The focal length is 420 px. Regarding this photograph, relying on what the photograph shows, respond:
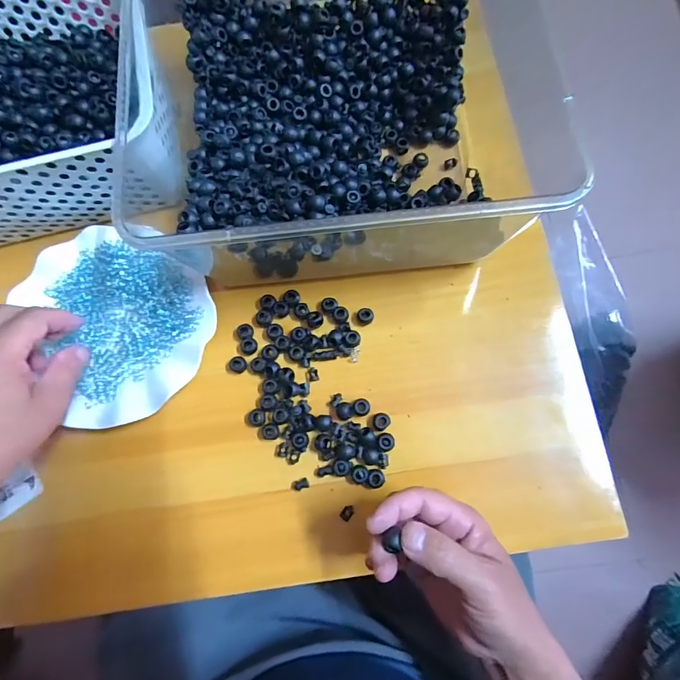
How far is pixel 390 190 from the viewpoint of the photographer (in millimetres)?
394

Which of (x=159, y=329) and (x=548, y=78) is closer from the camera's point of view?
(x=159, y=329)

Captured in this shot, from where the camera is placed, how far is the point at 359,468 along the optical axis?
1.155ft

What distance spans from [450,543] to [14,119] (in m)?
0.509

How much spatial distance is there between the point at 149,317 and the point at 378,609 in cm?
35.3

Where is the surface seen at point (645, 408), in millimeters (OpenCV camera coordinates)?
(692, 156, 948)

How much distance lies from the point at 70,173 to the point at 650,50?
1602 millimetres

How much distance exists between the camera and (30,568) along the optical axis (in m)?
0.360

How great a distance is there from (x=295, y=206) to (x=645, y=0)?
4.921ft

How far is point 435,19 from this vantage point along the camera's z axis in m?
0.400

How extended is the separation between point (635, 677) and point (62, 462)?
899mm

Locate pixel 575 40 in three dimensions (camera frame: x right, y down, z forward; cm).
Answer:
(78.8, -100.4, 139.8)

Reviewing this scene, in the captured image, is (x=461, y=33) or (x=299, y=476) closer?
(x=299, y=476)

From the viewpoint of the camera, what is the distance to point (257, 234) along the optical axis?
257 millimetres

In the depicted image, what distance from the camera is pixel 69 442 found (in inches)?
14.55

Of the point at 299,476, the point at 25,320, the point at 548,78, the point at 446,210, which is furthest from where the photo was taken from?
the point at 548,78

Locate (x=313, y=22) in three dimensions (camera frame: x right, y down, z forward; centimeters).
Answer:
(-2.5, -30.1, 39.6)

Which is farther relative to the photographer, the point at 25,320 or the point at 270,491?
the point at 270,491

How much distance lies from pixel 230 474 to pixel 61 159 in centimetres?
28.5

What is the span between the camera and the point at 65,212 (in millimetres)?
379

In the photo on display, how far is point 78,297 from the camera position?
15.32 inches

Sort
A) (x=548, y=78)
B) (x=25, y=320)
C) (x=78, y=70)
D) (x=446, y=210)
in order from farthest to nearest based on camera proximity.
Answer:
1. (x=548, y=78)
2. (x=78, y=70)
3. (x=25, y=320)
4. (x=446, y=210)

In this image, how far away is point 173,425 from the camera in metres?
0.370
